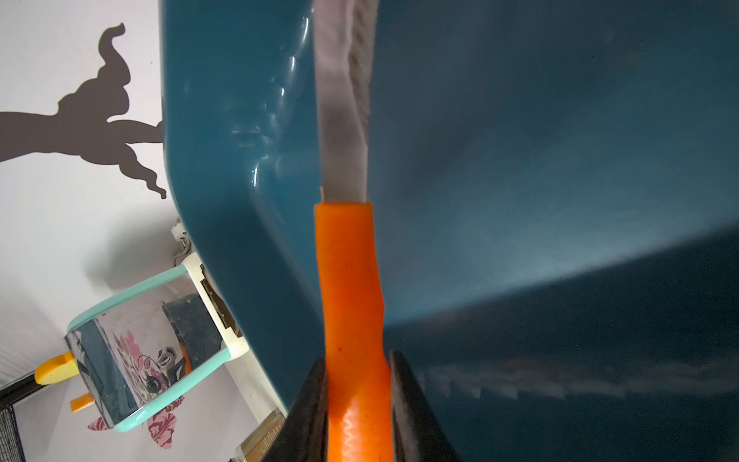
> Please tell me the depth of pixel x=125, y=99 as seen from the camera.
approx. 27.6 centimetres
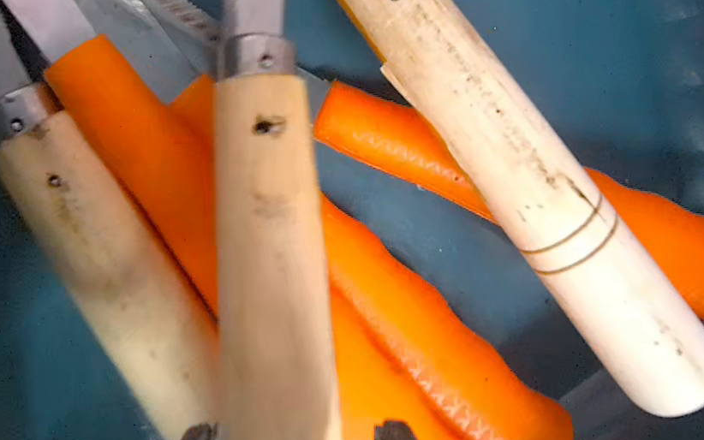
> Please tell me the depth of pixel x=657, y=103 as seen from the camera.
approx. 19.5 centimetres
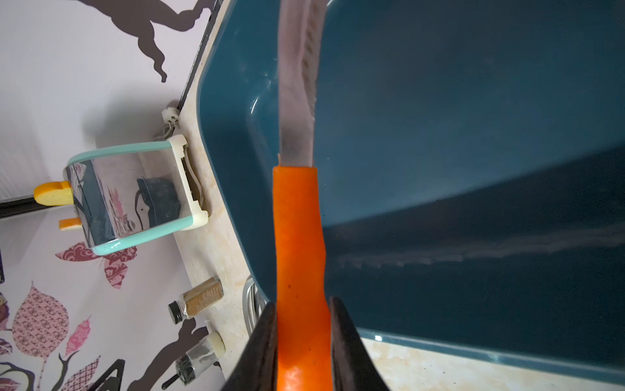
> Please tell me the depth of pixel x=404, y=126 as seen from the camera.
approx. 16.5 centimetres
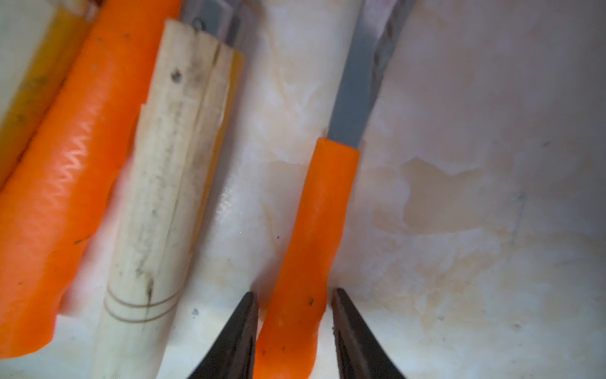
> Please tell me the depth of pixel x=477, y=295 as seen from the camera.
approx. 9.7 centimetres
